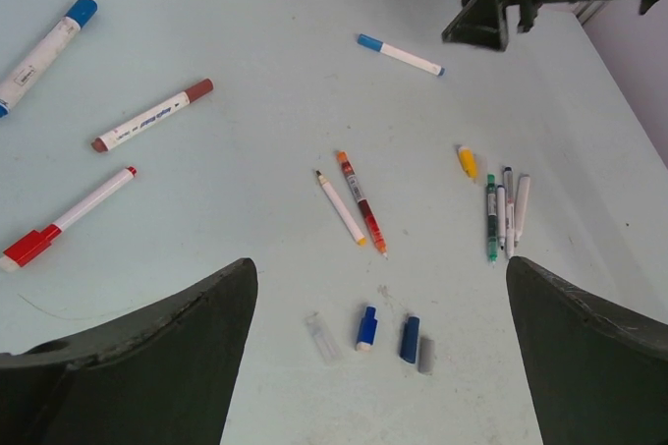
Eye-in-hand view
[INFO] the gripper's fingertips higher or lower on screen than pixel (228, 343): Higher
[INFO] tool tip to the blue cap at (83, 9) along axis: 31 centimetres
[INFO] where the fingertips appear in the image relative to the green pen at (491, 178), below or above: Below
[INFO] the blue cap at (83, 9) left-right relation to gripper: Left
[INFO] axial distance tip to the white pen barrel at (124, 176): 16 centimetres
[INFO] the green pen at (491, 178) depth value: 53 centimetres
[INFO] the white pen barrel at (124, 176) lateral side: Left
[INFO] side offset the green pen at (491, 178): Right by 13 centimetres
